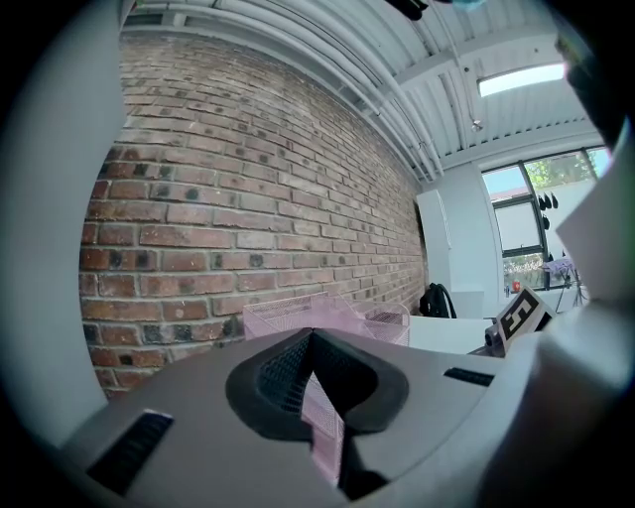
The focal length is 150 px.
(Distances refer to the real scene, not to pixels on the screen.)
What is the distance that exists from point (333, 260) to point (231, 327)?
0.430 m

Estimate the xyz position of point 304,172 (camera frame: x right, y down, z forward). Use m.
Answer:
(-0.048, -0.330, 0.562)

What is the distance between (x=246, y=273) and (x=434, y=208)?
1935 mm

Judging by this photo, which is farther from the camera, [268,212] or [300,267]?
[300,267]

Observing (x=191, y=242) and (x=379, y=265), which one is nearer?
(x=191, y=242)

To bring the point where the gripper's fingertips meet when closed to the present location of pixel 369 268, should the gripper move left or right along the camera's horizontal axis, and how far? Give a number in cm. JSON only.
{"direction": "right", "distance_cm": 27.6}

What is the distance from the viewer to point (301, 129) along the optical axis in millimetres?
584

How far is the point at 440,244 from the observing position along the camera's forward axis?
137.3 cm

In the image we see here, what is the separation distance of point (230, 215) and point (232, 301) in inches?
9.04

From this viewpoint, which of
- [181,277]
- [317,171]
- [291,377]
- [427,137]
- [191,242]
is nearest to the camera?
[291,377]

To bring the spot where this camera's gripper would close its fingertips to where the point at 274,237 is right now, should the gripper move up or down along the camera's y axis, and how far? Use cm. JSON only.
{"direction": "up", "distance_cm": 10.3}

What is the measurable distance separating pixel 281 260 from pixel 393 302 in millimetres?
834

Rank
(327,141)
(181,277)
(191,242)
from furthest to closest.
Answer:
(327,141)
(191,242)
(181,277)

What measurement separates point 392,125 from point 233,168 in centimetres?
173.8

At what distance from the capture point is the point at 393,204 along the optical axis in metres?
1.130

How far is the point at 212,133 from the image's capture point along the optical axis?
0.344 metres

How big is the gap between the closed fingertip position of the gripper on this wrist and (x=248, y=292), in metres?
0.340

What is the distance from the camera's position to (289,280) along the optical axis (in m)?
0.468

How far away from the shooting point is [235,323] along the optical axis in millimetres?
348

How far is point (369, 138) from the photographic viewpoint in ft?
3.596

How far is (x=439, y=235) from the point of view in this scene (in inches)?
54.41

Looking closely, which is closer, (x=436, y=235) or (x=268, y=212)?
(x=268, y=212)

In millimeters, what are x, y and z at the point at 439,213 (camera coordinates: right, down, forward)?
(1375, -447, 1376)

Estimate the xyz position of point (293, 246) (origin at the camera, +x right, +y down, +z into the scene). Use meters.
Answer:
(-0.075, -0.024, 0.491)

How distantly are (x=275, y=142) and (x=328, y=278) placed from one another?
57.1cm

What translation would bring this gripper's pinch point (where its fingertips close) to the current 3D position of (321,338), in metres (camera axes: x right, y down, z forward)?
(-0.004, 0.000, -0.024)

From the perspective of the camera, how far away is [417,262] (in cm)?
137.5
